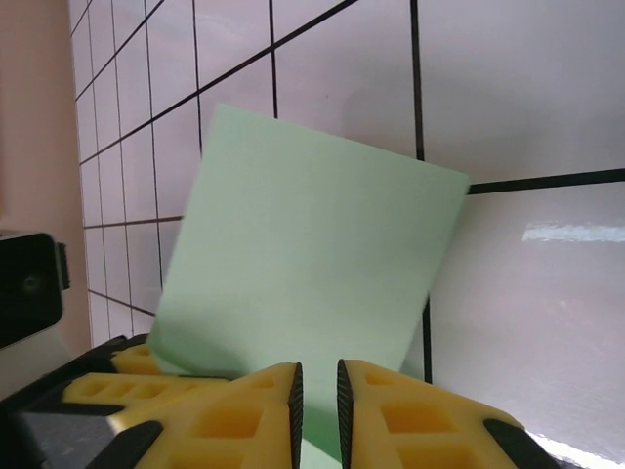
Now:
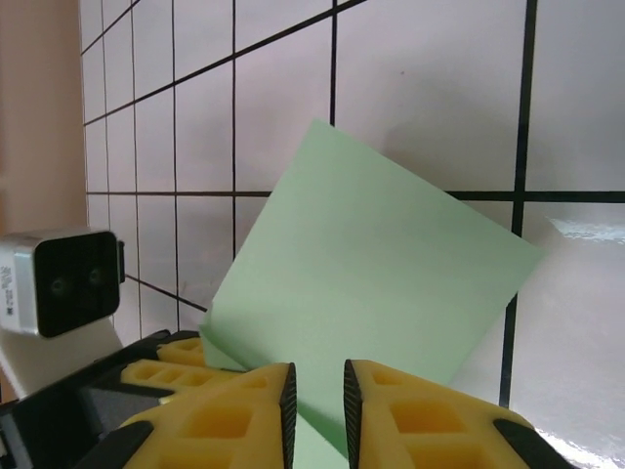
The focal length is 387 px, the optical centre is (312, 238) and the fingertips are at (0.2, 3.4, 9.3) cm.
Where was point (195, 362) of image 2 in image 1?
[152, 369]
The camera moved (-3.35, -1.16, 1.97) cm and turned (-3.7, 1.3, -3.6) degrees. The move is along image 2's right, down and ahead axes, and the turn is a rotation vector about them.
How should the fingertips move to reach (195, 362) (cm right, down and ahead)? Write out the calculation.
Same point in image 1: (152, 369)
Lens distortion: small
With the camera's turn undone = (152, 369) rotated by (3.7, -1.3, 3.6) degrees = (138, 332)
Shift in x = 138 - 195 = -57 px
Pixels from centre = 138 - 312 = -174 px
Depth = (focal length · move right - pixels from centre · move ahead) / shift = (387 · (-3.35) - (-174) · 1.97) / (-57) = (-1296.45 - (-342.78)) / (-57) = -953.67 / (-57) = 16.7 cm
Right of the camera = (x - centre x) · depth / focal length = (195 - 312) · 16.7 / 387 = -5.0 cm
Down from the camera = (y - centre y) · depth / focal length = (362 - 238) · 16.7 / 387 = 5.4 cm
From the fingertips = (right, down, depth) - fingertips = (-5.0, 5.4, 16.7) - (0.2, 3.4, 9.3) = (-5.2, 2.0, 7.4) cm
Would closing now pinch that exact spot? no
